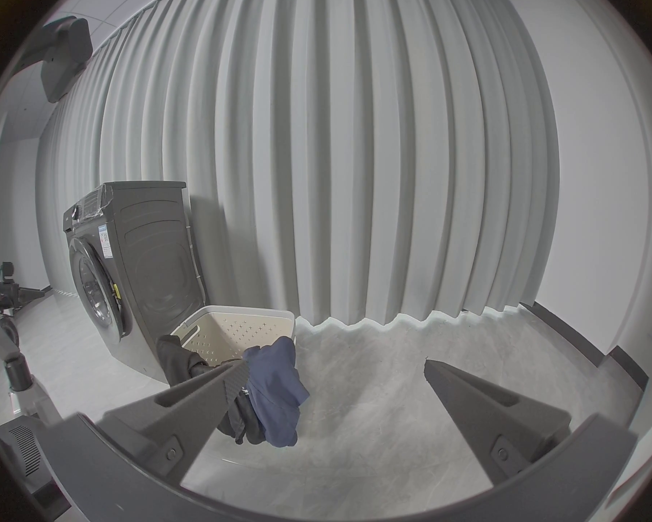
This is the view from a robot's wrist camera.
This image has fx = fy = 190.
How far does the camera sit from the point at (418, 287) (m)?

0.97 meters

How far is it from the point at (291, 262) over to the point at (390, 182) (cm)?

63 centimeters

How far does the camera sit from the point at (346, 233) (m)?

0.89 meters

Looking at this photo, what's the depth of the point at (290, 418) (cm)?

35 centimeters

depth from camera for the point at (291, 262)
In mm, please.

985 millimeters

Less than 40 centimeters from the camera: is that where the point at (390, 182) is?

no

